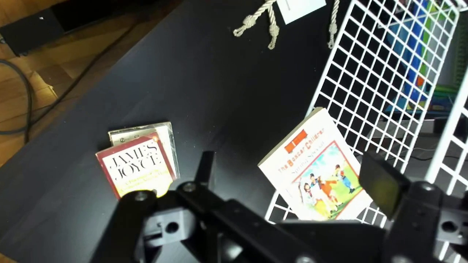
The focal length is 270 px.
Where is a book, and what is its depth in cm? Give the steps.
Location: (309, 166)
Opposite edges: (286, 201), (351, 151)
Size in the image = sqrt((351 - 286)**2 + (201 - 151)**2) = 82 px
Actual size ~ 13.4 cm
Distance = focal length * actual size / size in the image = 270 * 13.4 / 82 = 44.1 cm
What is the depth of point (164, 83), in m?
0.504
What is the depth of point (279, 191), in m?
0.395
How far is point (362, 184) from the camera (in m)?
0.160
